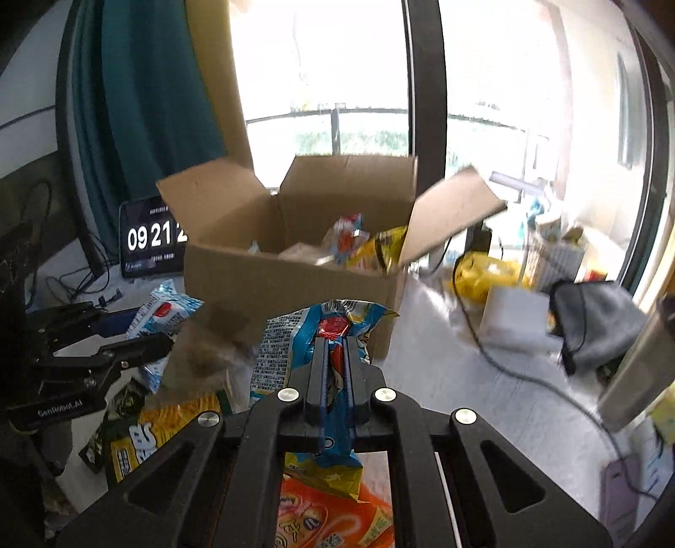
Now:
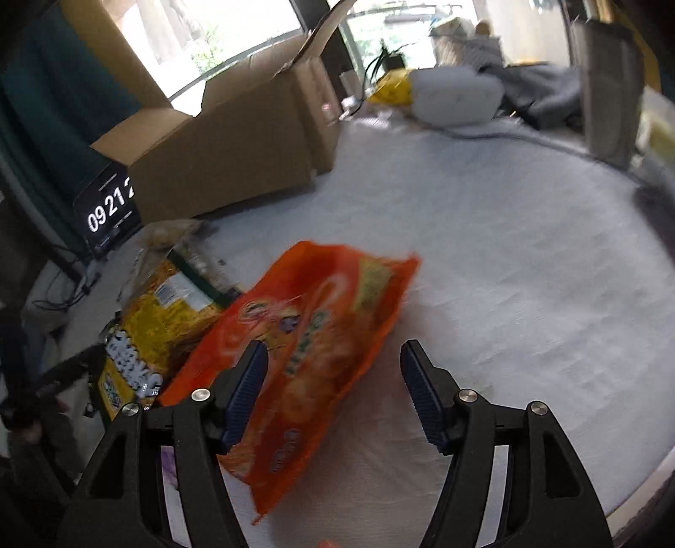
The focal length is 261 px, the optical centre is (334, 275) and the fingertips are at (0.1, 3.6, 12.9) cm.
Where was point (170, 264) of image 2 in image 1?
[215, 400]
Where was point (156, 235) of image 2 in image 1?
[202, 348]
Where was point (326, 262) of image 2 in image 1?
[354, 500]
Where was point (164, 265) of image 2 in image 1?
[209, 398]
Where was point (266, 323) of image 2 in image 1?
[292, 515]
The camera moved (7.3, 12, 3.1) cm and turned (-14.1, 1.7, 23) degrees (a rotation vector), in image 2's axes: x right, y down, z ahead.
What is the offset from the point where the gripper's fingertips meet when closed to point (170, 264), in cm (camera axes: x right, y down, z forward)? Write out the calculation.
Match in image 1: (215, 400)
Lens distortion: too large to triangulate
Depth by eye ≈ 20.1 cm
Right of the camera ≈ -14.8 cm
Down from the camera ≈ -0.9 cm
Offset = (right, down, depth) - fingertips = (-14.8, -0.9, 20.1) - (0.1, 3.6, 12.9) = (-14.9, -4.5, 7.2) cm
Between the fingers? no
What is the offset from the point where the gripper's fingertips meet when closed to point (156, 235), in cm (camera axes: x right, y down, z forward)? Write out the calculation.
Match in image 1: (202, 348)
Lens distortion: too large to triangulate
Depth by eye ≈ 23.3 cm
Right of the camera ≈ -19.3 cm
Down from the camera ≈ -4.4 cm
Offset = (right, down, depth) - fingertips = (-19.3, -4.4, 23.3) - (0.1, 3.6, 12.9) = (-19.4, -8.0, 10.4) cm
Between the fingers? no
